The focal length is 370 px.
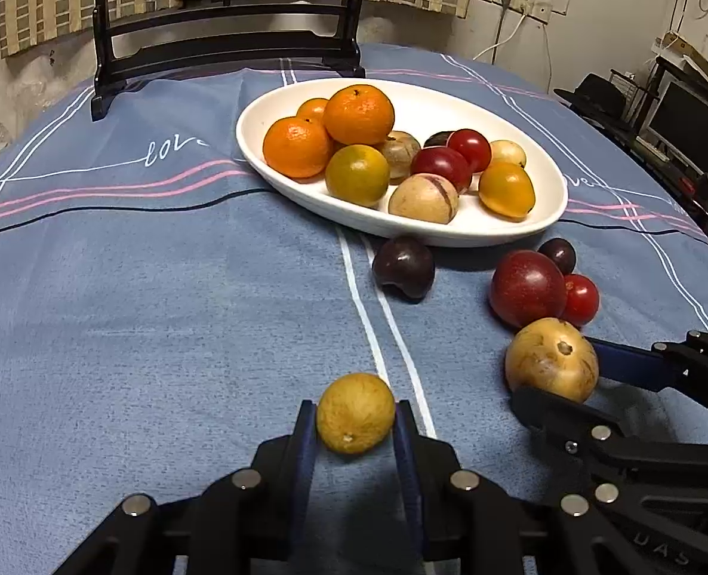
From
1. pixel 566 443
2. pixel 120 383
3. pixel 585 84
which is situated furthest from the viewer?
pixel 585 84

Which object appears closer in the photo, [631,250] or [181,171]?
[181,171]

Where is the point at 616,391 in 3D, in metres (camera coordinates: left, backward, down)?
(-0.146, -0.159, 0.054)

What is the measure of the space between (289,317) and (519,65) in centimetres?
139.7

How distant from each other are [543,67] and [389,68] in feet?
3.416

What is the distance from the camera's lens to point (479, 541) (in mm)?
55

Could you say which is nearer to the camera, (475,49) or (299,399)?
(299,399)

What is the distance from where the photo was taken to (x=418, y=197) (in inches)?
7.21

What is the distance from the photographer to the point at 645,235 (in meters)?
0.281

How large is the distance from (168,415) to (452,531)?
0.115 meters

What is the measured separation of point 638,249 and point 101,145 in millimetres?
505

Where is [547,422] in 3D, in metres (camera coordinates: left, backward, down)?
(-0.074, -0.119, 0.050)

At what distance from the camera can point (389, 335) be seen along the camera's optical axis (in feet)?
0.553

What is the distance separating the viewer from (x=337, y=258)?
19.6 cm

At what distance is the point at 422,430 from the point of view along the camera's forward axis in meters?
0.139

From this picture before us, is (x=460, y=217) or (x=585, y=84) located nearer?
(x=460, y=217)

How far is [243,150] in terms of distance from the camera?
0.684ft

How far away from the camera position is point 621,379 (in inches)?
5.58

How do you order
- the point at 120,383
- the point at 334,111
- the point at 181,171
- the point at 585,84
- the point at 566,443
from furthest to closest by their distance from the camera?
the point at 585,84
the point at 181,171
the point at 334,111
the point at 120,383
the point at 566,443

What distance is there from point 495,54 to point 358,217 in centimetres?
127.3

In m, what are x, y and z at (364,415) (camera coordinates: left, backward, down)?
(-0.003, -0.105, 0.038)

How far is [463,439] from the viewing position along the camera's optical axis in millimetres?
139

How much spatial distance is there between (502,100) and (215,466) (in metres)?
0.554
